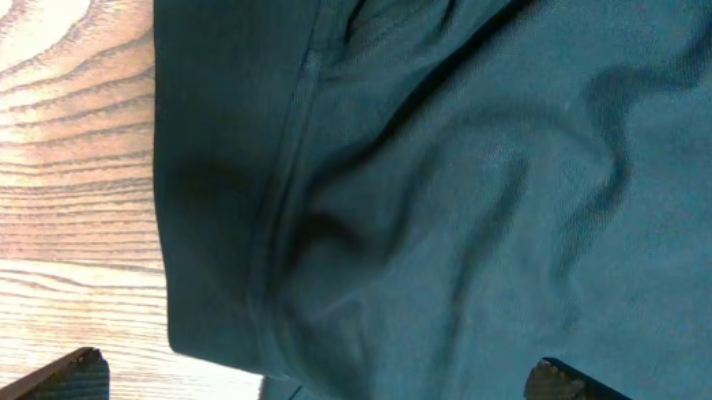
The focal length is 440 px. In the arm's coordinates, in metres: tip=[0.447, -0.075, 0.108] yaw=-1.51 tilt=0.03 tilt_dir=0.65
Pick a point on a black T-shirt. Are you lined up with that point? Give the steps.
Black T-shirt: pixel (456, 139)
Going straight down, the gripper lands at: (325, 187)
Error right in the picture ~ 0.055 m
Error up in the picture ~ 0.023 m
Picture right, in the arm's axes = (cos(yaw), sin(yaw)) = (cos(-1.51), sin(-1.51)) = (0.061, -0.998)
Picture up, in the arm's axes = (-sin(yaw), cos(yaw)) = (0.998, 0.061)
Move = error right * picture right + error up * picture up = 0.055 * (0.061, -0.998) + 0.023 * (0.998, 0.061) = (0.026, -0.053) m
Goal = tip + move = (0.447, -0.075) + (0.026, -0.053) = (0.473, -0.128) m
Length of the move = sqrt(0.026**2 + (-0.053)**2) = 0.059 m
Lined up (within 0.02 m)? 0.059 >= 0.02, so no
